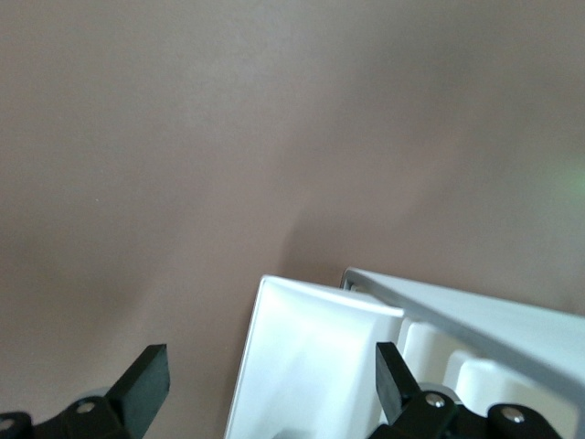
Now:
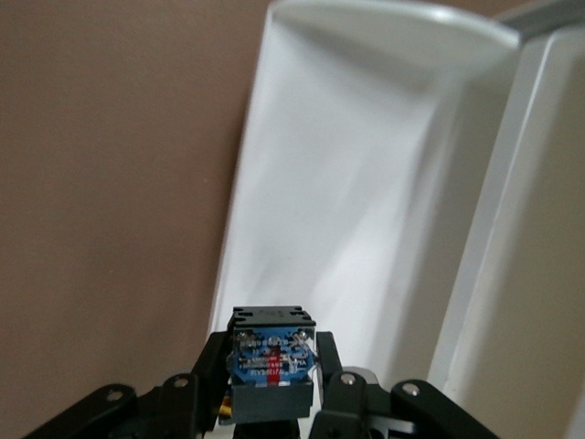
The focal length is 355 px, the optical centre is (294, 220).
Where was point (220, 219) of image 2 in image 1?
[235, 375]
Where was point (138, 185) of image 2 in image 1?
[181, 352]
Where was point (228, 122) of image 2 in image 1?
[243, 308]
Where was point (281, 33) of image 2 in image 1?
[269, 286]
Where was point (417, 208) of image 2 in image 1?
[367, 386]
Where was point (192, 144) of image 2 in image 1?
[218, 324]
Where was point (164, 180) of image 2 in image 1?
[198, 348]
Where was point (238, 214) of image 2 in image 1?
[240, 394]
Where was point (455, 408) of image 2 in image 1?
on the gripper
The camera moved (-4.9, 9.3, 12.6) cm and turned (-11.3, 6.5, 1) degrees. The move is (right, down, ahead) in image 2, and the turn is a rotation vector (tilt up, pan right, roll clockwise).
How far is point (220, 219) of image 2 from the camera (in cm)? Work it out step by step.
In image 1: (235, 375)
Lens distortion: small
Without the rotation = (235, 375) rotated by (11.3, -6.5, -1) degrees = (200, 301)
Shift in y = 301 - 219 = 82 px
Pixels from centre = 301 - 220 = 81 px
Depth = (focal length * move down - pixels from centre * move ahead) / shift = (355 * 9.3 - 81 * 12.6) / 82 = (3301.5 - 1020.6) / 82 = 2280.9 / 82 = 27.8 cm
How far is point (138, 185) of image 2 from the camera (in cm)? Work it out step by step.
In image 1: (181, 352)
Lens distortion: small
Without the rotation = (181, 352) rotated by (11.3, -6.5, -1) degrees = (144, 283)
Shift in y = 283 - 185 = 98 px
Pixels from centre = 283 - 220 = 63 px
Depth = (focal length * move down - pixels from centre * move ahead) / shift = (355 * 9.3 - 63 * 12.6) / 98 = (3301.5 - 793.8) / 98 = 2507.7 / 98 = 25.6 cm
